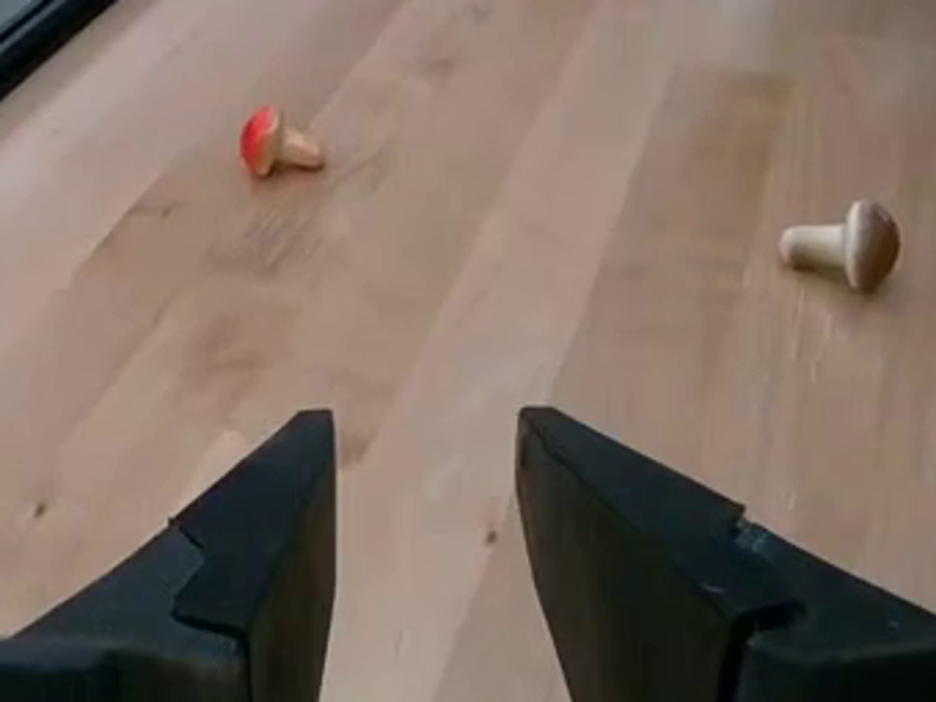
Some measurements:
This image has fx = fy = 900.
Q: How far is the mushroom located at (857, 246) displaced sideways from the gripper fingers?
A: Right by 15.9 centimeters
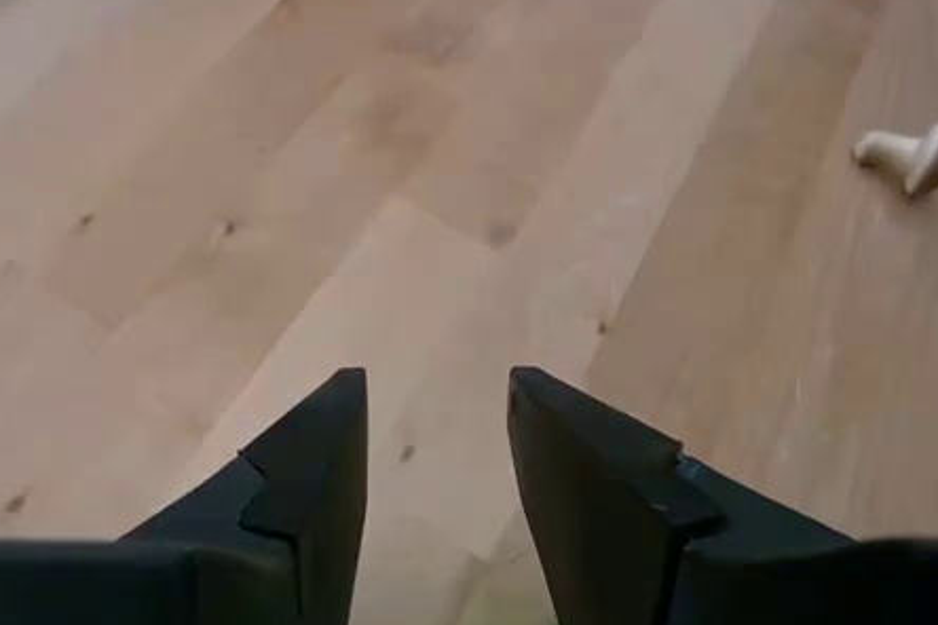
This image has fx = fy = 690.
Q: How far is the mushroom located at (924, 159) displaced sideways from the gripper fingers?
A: Right by 20.9 centimeters
